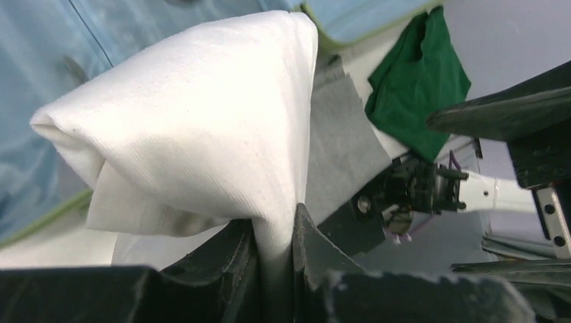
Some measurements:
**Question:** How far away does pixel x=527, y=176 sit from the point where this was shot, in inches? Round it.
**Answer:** 8

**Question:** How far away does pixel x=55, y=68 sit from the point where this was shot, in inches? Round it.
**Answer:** 14

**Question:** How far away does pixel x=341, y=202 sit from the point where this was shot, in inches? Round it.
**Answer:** 22

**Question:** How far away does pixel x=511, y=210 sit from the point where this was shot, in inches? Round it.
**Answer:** 19

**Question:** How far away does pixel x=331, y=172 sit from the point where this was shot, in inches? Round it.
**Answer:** 22

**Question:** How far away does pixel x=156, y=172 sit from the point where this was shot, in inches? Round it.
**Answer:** 4

